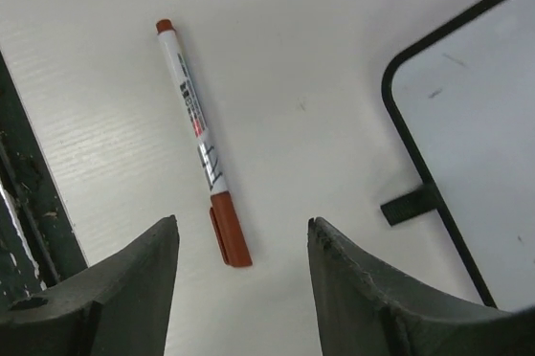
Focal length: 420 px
Quick sanity check: is the whiteboard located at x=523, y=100 closer than 20 cm to the end effector tips?
A. No B. Yes
-> B. Yes
Find the depth of the marker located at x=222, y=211.
A. 22.3 cm B. 7.7 cm C. 13.1 cm
-> A. 22.3 cm
Are you pointing at the marker closely enough that the miss is under 4 cm?
A. No B. Yes
-> A. No
